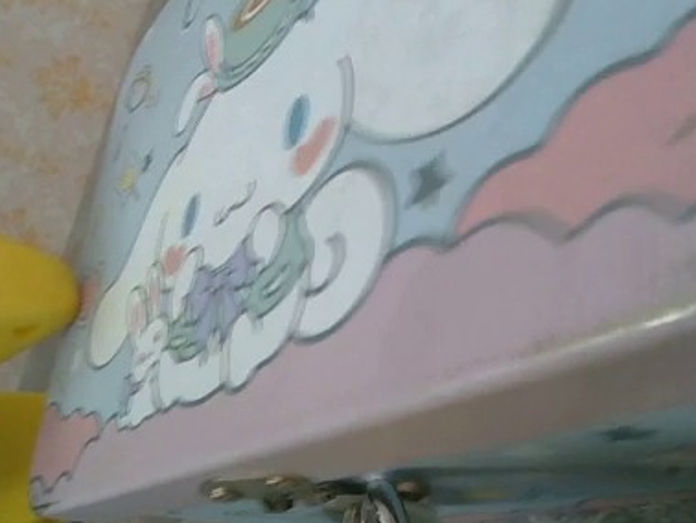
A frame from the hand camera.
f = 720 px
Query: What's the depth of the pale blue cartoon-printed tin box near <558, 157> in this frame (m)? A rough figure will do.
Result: Approx. 0.06 m
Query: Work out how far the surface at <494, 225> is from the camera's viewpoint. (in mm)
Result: Approx. 62 mm
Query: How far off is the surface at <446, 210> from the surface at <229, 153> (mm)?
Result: Approx. 62 mm
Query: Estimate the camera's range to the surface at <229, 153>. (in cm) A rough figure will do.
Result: Approx. 12 cm
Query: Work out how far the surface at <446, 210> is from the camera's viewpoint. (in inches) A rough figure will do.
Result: Approx. 3 in
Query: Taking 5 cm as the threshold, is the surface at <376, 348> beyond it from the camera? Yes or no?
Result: Yes
